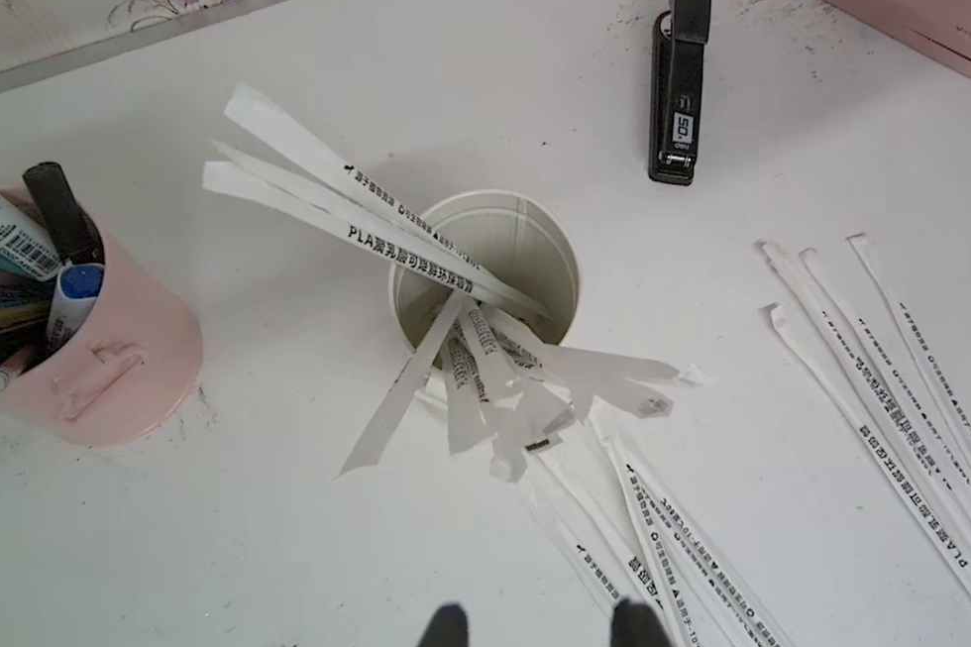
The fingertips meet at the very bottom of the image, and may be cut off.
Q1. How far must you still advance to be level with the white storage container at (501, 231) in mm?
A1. 262

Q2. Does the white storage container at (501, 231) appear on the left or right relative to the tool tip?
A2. left

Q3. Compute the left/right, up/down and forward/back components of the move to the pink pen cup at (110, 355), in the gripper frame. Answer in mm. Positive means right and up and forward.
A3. (-204, -86, 192)

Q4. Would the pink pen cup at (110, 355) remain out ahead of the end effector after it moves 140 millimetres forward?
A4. yes

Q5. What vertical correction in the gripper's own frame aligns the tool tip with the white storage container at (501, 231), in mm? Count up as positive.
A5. -60

